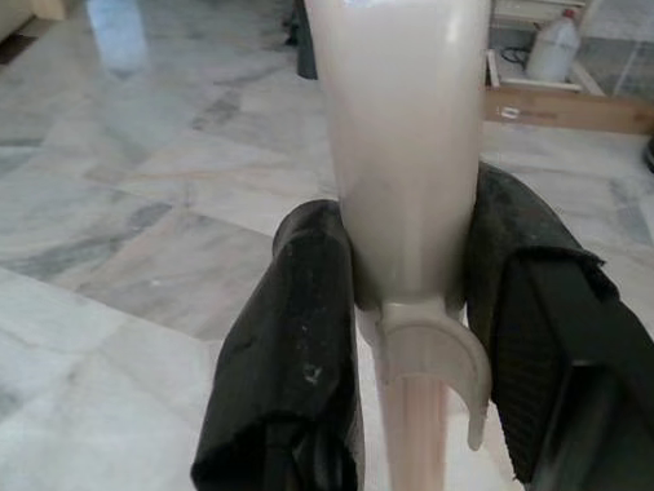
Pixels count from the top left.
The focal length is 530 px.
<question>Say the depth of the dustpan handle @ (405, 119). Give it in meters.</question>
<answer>about 0.066 m</answer>
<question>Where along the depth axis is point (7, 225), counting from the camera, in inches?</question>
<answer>about 45.4 in</answer>
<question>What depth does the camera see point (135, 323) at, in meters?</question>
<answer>about 0.985 m</answer>
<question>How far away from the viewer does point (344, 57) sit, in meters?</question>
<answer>about 0.066 m</answer>
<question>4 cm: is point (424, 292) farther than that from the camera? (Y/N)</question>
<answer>Y</answer>
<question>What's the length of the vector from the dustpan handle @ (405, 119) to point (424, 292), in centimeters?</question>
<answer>about 2.8 cm</answer>
